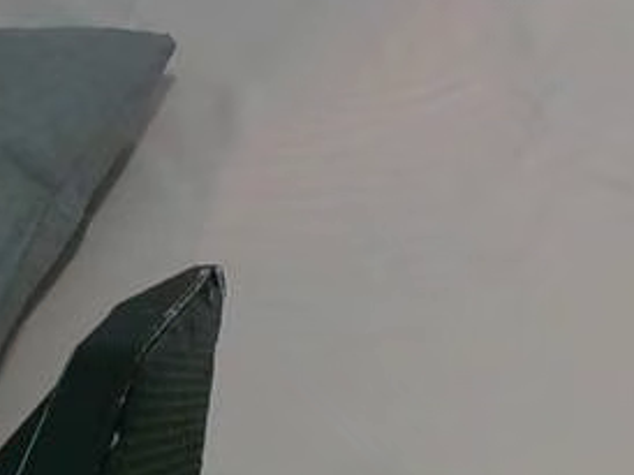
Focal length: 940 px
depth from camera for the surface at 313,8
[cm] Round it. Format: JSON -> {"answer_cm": 58}
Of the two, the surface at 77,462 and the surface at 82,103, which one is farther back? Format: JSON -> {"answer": "surface at 82,103"}
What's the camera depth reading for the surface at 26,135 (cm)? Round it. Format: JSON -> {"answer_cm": 45}
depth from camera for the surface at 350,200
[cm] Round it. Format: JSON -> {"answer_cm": 48}
